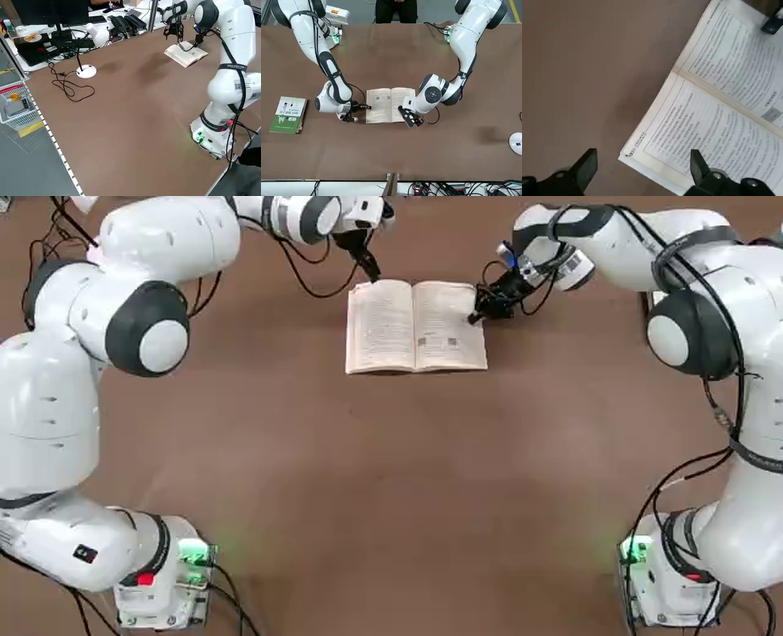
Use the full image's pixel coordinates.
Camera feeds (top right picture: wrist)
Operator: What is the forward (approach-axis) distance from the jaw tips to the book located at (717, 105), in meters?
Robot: 0.087 meters along the approach axis.
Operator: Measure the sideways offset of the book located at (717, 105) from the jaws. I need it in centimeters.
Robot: Just about 10.4 centimeters right.
